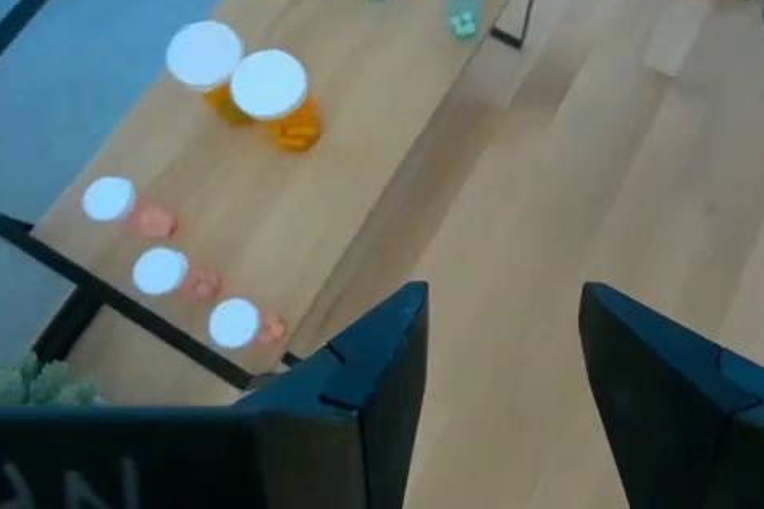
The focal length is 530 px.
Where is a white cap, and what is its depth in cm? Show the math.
Location: (207, 50)
Edge pixels: (183, 83), (223, 24)
Size in the image = sqrt((223 - 183)**2 + (83 - 24)**2) = 71 px
Actual size ~ 4.6 cm
Depth = focal length * actual size / size in the image = 530 * 4.6 / 71 = 34.3 cm
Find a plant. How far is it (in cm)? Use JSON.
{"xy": [26, 385], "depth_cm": 36.8}
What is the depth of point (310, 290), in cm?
35.2
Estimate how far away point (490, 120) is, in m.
0.55
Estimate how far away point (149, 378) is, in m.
0.47
